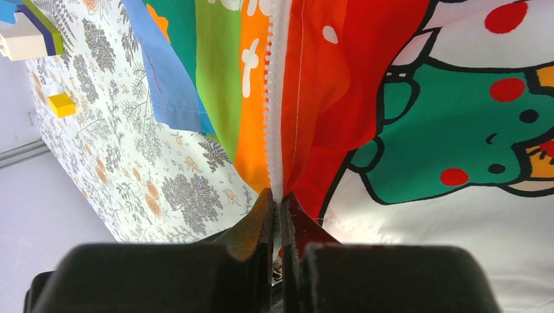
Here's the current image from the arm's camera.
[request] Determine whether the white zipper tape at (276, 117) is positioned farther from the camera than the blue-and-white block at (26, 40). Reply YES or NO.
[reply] NO
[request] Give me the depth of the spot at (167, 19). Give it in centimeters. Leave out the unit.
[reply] 15.8
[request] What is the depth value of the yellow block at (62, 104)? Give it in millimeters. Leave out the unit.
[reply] 442
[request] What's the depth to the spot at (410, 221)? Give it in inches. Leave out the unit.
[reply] 5.7
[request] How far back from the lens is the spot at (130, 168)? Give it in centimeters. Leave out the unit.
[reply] 42.4
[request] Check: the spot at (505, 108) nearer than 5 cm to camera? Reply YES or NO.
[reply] NO
